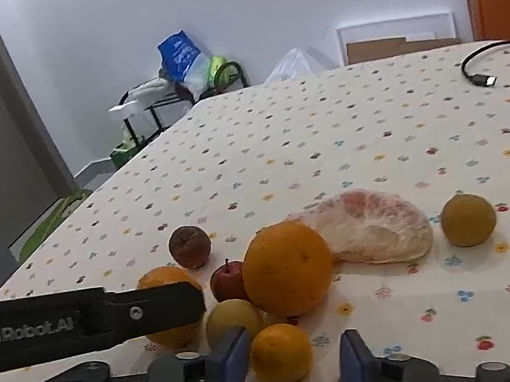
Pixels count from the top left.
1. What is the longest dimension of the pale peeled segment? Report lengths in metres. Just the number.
0.076
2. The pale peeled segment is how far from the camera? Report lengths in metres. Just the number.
0.214
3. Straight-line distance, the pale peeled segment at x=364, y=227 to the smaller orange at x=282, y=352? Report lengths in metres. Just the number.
0.081
